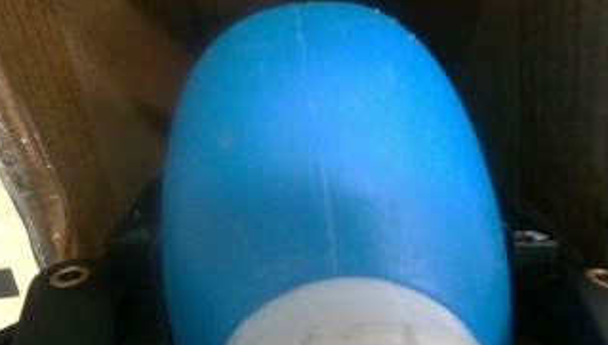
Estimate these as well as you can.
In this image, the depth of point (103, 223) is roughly 7.6cm.
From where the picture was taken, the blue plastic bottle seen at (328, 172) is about 6.7cm away.
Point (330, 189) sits 6.7cm from the camera.
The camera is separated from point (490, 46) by 9.9cm.
